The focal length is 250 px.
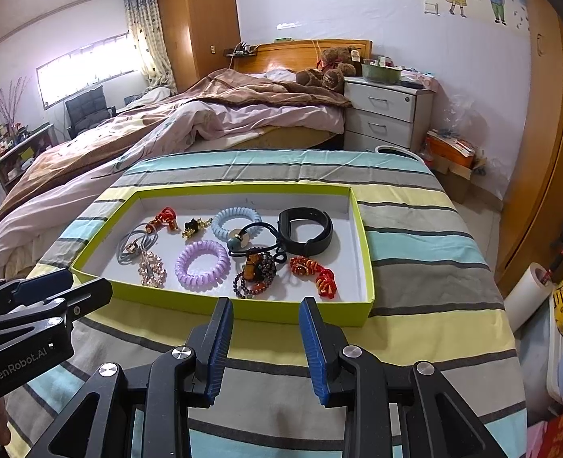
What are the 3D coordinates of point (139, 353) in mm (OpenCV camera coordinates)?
(-111, 97, 154)

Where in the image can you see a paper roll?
(528,295)

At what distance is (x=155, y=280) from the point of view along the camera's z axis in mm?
209

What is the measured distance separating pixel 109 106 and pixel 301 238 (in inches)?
115.91

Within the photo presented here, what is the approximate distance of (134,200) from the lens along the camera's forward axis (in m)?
0.289

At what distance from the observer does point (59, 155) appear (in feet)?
3.142

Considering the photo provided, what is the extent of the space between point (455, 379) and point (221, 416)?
16.9 centimetres

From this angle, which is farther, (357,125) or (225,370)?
(357,125)

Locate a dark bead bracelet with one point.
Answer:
[256, 277]

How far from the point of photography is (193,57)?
1836 mm

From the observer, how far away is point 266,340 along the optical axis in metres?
0.167

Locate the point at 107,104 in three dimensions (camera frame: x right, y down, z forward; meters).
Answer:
(-1.883, -1.422, 1.994)

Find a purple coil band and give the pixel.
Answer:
[203, 265]

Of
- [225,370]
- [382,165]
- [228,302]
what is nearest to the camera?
[228,302]

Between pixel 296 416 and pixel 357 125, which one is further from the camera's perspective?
pixel 357 125

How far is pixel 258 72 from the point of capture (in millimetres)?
1956

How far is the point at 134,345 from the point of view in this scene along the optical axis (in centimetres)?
15.9

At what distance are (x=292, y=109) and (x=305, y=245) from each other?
3.163ft

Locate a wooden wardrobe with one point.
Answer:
(541, 174)

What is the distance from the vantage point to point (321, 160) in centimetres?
38.9

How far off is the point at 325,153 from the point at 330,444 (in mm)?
398

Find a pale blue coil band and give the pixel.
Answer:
(236, 219)

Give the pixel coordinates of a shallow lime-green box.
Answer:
(238, 307)
